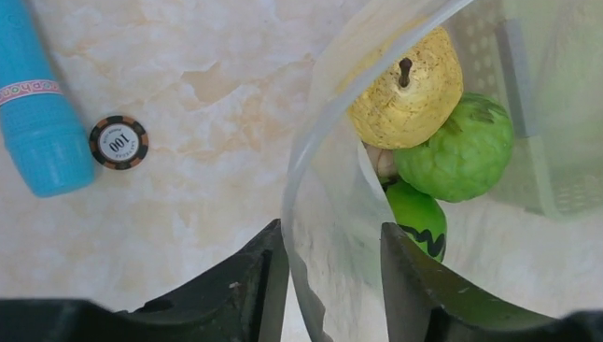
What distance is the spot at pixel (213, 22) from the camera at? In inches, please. 12.5
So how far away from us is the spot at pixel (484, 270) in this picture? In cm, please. 34.8
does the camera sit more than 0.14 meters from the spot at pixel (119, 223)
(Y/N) Y
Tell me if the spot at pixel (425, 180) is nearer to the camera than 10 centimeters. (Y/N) N
